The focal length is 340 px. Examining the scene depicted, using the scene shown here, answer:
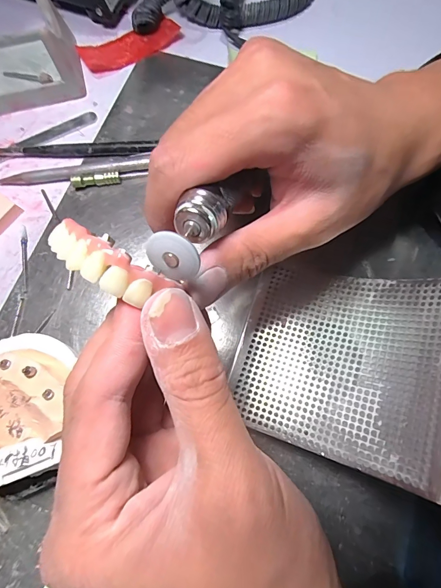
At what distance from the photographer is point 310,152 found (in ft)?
0.396

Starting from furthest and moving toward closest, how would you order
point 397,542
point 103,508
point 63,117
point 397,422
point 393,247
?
point 63,117, point 393,247, point 397,542, point 397,422, point 103,508

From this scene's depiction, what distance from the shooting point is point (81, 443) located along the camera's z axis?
93mm

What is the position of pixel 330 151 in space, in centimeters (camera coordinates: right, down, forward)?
(4.0, -5.2, 12.3)

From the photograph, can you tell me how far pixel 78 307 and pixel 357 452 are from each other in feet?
0.577

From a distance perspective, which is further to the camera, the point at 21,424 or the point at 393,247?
the point at 393,247

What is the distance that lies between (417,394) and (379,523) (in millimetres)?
80

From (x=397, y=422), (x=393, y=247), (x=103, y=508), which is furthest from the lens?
(x=393, y=247)

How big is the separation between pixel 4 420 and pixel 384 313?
0.198 meters

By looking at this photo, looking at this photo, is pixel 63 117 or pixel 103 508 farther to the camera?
pixel 63 117

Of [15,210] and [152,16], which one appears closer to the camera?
[15,210]

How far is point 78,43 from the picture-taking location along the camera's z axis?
28.2 centimetres

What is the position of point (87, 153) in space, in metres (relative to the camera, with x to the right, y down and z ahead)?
(-0.095, -0.101, 0.245)

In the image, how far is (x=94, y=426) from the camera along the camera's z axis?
9.5 cm

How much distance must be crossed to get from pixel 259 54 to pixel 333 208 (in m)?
0.062

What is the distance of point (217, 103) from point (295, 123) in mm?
34

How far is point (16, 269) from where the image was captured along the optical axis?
8.87 inches

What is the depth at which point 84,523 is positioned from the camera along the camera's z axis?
0.293 ft

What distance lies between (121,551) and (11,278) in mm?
192

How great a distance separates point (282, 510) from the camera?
0.307 ft

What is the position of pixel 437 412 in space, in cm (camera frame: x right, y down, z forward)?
(9.1, 5.0, 14.2)

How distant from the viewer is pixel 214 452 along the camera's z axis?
0.093m

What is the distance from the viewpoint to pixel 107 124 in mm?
258
